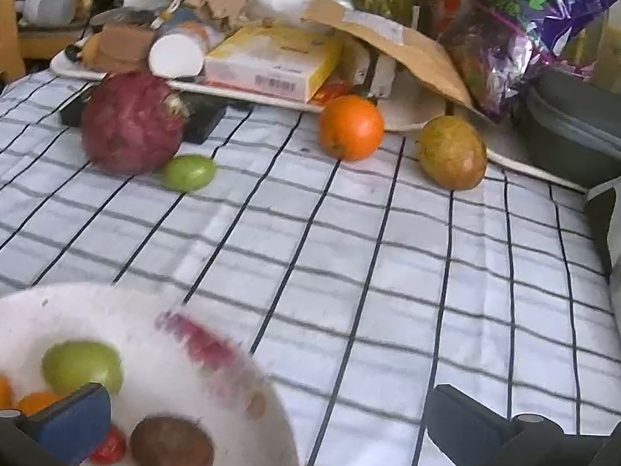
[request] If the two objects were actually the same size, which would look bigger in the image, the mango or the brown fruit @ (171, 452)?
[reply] The brown fruit
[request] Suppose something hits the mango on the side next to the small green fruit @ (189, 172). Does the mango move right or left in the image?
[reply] Right
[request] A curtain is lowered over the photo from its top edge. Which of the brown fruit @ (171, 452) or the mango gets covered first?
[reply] The mango
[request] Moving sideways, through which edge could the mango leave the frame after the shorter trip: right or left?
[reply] Right
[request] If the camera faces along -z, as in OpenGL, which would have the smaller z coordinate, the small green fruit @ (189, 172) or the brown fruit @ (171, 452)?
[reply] The small green fruit
